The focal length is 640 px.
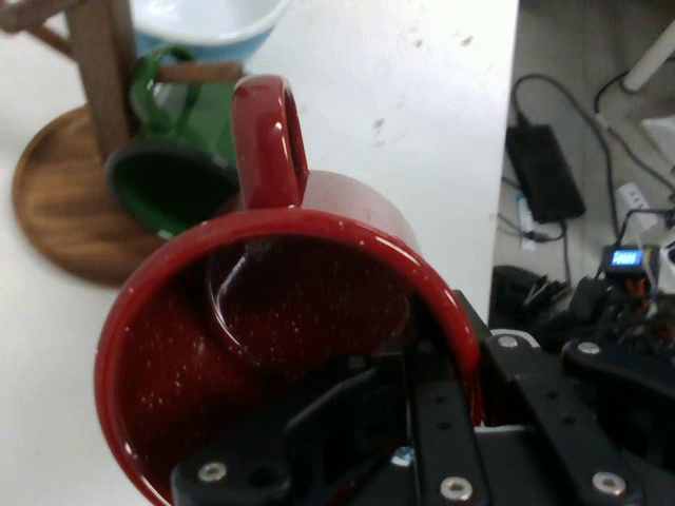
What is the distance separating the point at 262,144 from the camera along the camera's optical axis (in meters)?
0.146

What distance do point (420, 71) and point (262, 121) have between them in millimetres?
432

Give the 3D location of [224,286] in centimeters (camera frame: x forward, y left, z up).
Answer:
(20.8, 3.7, -1.1)

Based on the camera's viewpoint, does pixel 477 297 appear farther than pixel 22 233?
Yes

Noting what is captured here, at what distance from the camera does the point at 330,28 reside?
0.546m

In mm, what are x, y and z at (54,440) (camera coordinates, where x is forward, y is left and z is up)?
(366, 161, -107)

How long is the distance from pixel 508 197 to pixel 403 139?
740 mm

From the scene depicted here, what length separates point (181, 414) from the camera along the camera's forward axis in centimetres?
18.3

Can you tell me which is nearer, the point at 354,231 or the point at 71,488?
the point at 354,231

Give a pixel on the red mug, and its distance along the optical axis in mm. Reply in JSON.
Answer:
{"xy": [286, 348], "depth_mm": 217}

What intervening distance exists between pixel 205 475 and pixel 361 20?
0.512m

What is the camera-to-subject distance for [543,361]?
0.455 ft

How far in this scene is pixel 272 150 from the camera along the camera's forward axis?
0.146 metres

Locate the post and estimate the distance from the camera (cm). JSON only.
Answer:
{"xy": [99, 63], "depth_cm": 30.0}

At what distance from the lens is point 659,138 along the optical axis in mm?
1335

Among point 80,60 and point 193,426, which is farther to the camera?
point 80,60

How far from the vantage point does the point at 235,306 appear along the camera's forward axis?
0.211 metres

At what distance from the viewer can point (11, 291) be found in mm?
394

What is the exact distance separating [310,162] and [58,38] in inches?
8.38

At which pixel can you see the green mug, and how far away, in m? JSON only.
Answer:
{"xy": [173, 169], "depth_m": 0.320}
